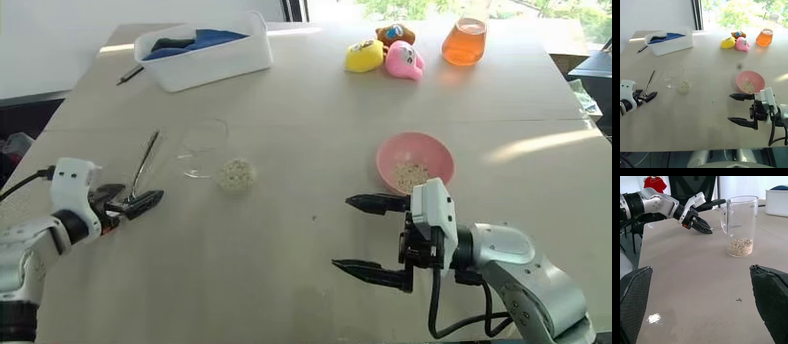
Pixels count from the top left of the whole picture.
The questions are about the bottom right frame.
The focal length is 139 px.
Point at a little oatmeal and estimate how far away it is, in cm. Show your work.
Location: (740, 247)
Opposite edges: (728, 247), (752, 247)
Size in pixels = 752 - 728 = 24 px
Real size: about 5.3 cm
Distance from the camera = focal length * real size / size in pixels = 139 * 5.3 / 24 = 30.7 cm
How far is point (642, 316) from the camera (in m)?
0.08
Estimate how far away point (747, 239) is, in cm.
30.1
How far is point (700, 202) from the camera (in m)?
0.42
